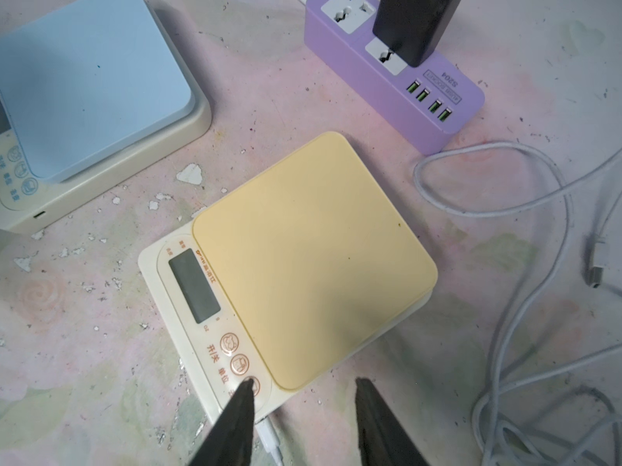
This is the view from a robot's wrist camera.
wrist-cam gripper alignment to the power strip @ column 426, row 99 = 9.5cm right, 8.9cm up
the blue-topped scale @ column 91, row 83 side relative to gripper (left/right) = left
forward fingertip travel left to the blue-topped scale @ column 91, row 83 = 16.2cm
the power strip @ column 426, row 99 forward offset from the fingertips along the approach axis = 16.1cm
